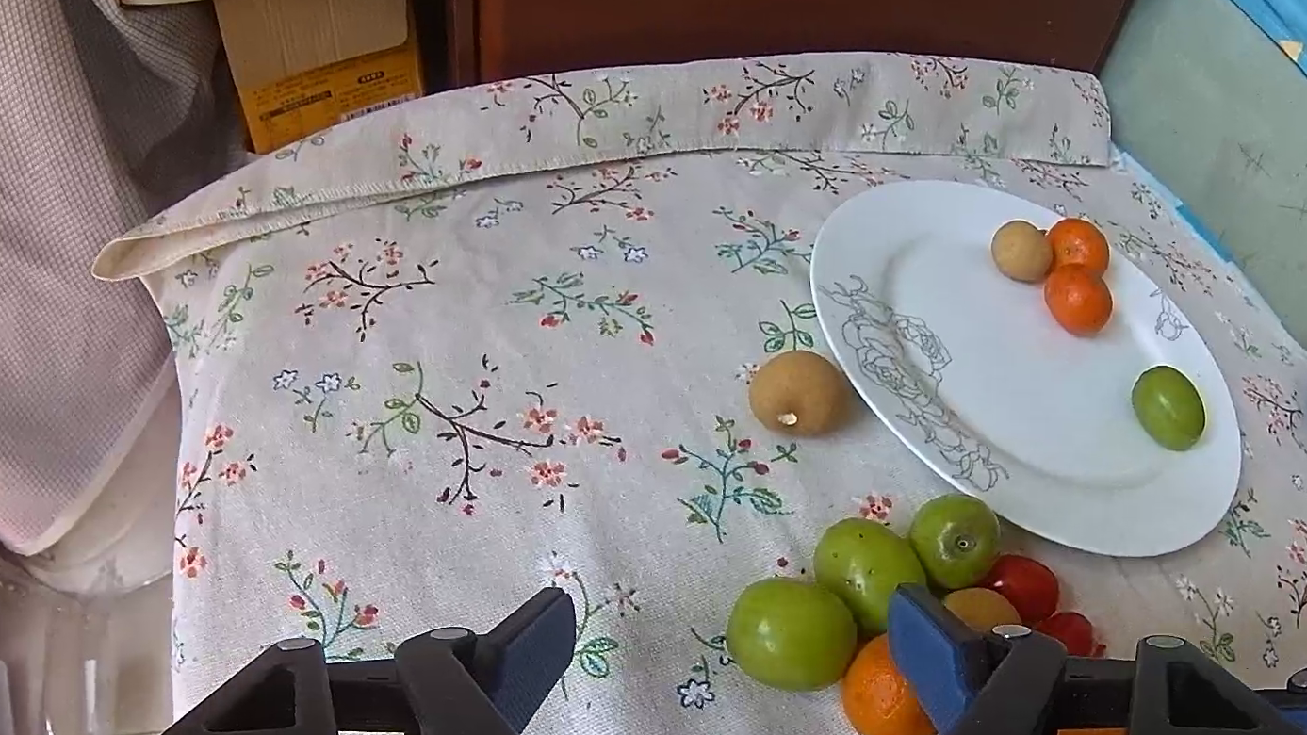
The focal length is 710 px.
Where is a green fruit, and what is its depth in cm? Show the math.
Position in the image: (791, 635)
Edges: (727, 621), (855, 648)
Size in the image = √((855 - 727)² + (648 - 621)²) = 131 px
Actual size ≈ 3.3 cm
Depth = focal length · actual size / size in the image = 710 · 3.3 / 131 = 17.9 cm
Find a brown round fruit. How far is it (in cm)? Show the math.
Position in the image: (795, 393)
Edges: (749, 386), (851, 399)
Size in the image = √((851 - 749)² + (399 - 386)²) = 103 px
Actual size ≈ 3.3 cm
Depth = focal length · actual size / size in the image = 710 · 3.3 / 103 = 22.7 cm
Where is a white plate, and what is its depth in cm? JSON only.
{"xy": [1021, 410], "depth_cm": 25.2}
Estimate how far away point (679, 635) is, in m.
0.187
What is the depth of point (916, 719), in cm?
16.0
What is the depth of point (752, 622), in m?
0.170
